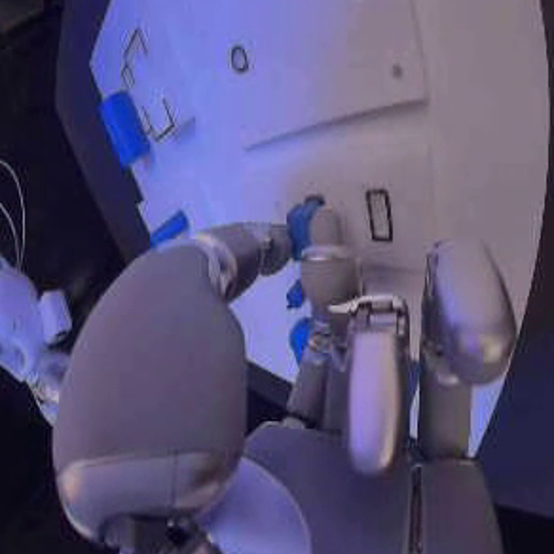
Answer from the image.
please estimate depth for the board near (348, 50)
91 millimetres
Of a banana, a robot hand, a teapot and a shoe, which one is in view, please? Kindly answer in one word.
Hand
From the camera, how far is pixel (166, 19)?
141 millimetres
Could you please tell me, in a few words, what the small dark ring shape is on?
On the white surface.
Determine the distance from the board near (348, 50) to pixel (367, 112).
25 millimetres
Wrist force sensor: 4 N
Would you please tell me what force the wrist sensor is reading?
The wrist force sensor is reading 4 N.
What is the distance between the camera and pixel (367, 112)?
107 millimetres
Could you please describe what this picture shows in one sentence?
A grey robotic hand reaches over a white surface with dark outlined shapes on it and several blue objects, some of them near its edge.
